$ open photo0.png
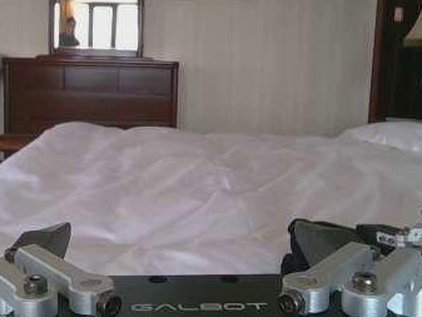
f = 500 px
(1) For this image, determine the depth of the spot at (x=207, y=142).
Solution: 1.51 meters
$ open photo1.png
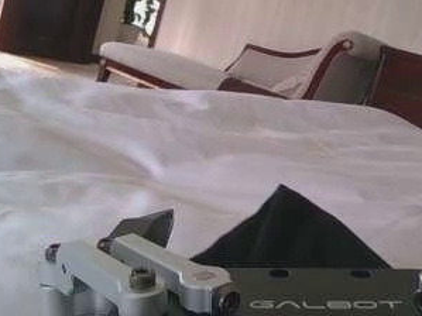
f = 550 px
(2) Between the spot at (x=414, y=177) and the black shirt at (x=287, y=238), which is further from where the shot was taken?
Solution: the spot at (x=414, y=177)
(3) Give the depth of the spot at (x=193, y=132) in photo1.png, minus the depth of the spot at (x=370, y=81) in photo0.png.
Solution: -3.37 meters
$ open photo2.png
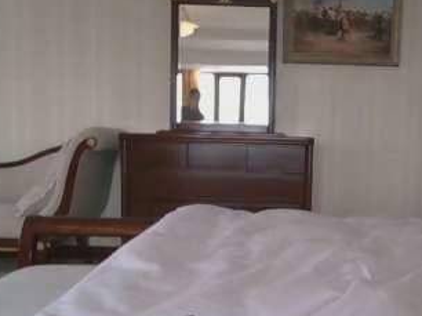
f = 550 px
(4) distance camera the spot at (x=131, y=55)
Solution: 3.85 meters
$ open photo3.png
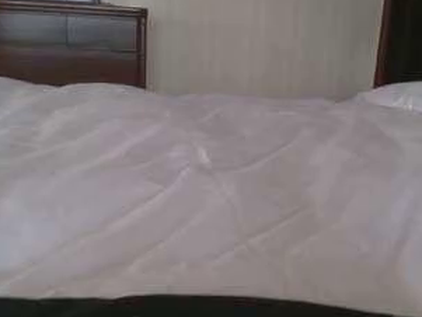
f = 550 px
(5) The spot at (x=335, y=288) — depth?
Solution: 0.36 meters
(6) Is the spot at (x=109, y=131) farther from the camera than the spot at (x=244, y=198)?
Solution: yes
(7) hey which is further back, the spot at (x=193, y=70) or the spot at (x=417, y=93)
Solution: the spot at (x=193, y=70)
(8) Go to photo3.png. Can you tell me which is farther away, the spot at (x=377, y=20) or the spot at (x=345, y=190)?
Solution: the spot at (x=377, y=20)
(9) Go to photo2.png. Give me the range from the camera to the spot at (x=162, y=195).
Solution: 3.37 meters
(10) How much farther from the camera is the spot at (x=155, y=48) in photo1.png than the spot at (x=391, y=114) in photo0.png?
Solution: 0.73 meters
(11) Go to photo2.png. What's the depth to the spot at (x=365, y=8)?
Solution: 3.69 meters
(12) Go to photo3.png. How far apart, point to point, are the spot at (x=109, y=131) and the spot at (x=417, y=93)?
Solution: 0.92 meters
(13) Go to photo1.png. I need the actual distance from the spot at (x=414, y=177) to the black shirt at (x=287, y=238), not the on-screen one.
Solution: 0.53 meters
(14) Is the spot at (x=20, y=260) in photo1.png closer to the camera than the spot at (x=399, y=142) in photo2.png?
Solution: yes
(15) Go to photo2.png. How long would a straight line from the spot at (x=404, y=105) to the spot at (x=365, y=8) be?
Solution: 0.71 meters
